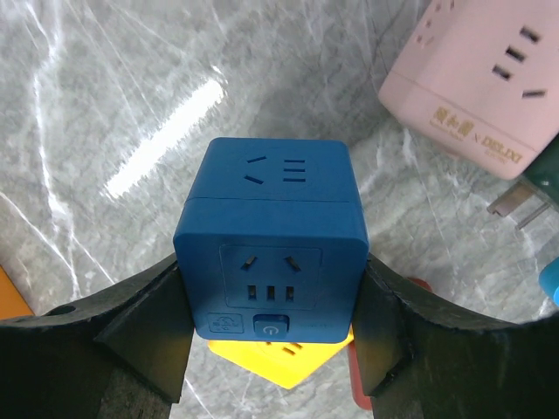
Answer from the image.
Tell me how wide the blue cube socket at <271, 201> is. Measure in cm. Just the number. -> 5.8
